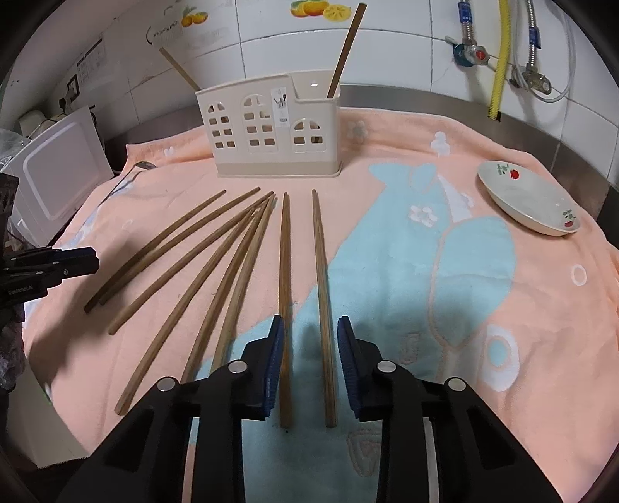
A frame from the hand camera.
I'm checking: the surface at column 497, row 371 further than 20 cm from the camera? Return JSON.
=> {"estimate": false}
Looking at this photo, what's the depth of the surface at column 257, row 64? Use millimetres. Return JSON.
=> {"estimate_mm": 310}
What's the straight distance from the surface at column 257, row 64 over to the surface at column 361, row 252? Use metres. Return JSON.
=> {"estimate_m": 0.389}
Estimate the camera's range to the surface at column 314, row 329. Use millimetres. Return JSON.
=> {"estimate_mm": 156}
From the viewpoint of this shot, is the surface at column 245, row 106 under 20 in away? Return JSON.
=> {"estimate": true}
